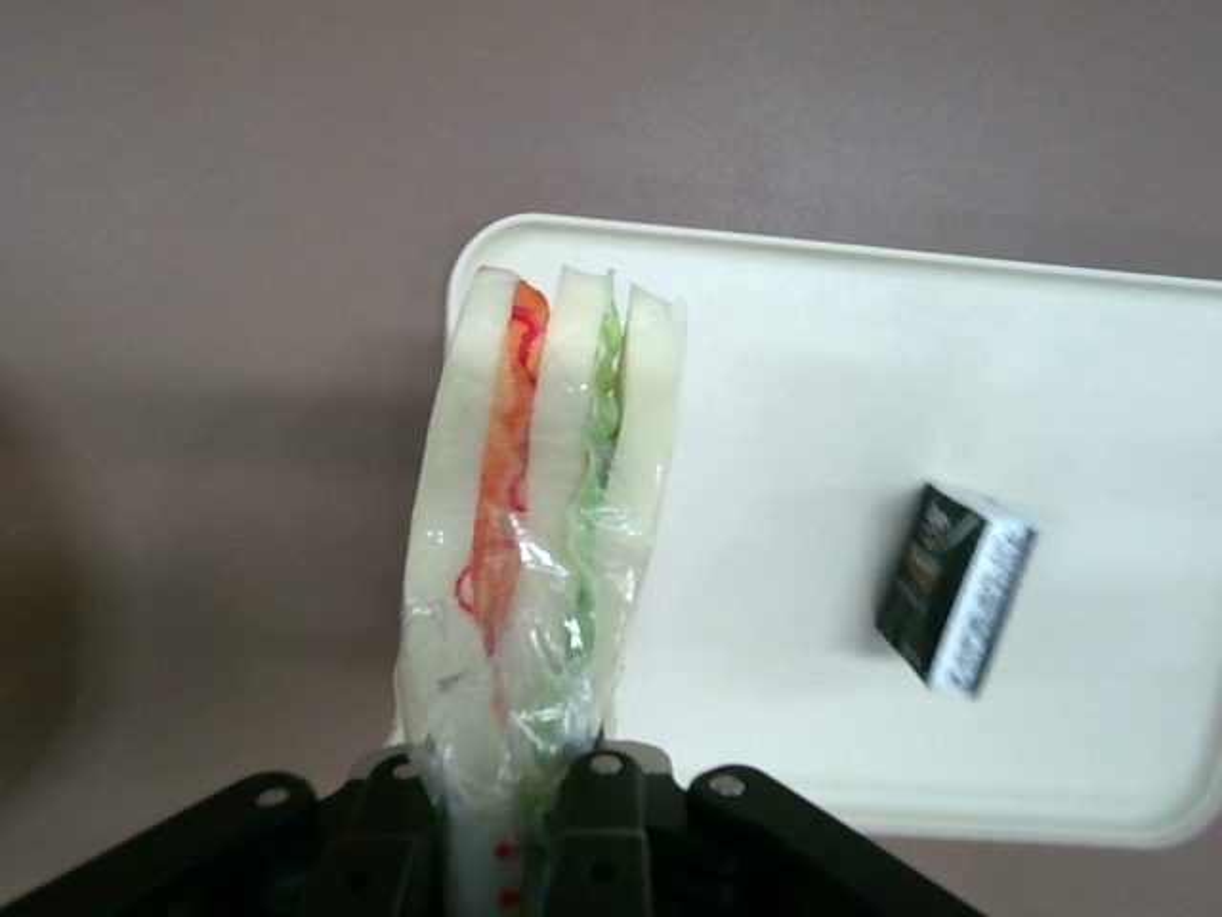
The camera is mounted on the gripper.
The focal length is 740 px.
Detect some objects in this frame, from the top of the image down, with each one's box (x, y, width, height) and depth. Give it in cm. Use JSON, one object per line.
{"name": "white tray", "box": [449, 216, 773, 630], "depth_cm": 31.5}
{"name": "small black box", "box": [876, 483, 161, 212], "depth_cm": 28.2}

